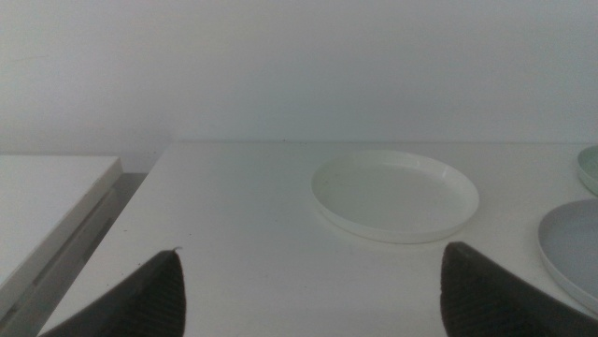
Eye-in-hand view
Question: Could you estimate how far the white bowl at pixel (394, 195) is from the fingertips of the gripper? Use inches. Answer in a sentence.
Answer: The gap between the jaw tips and the white bowl at pixel (394, 195) is about 15.2 in.

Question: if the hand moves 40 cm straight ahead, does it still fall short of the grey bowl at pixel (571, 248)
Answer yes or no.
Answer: no

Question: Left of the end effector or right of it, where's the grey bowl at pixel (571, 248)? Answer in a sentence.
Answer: Measured against the claw, the grey bowl at pixel (571, 248) lies right.

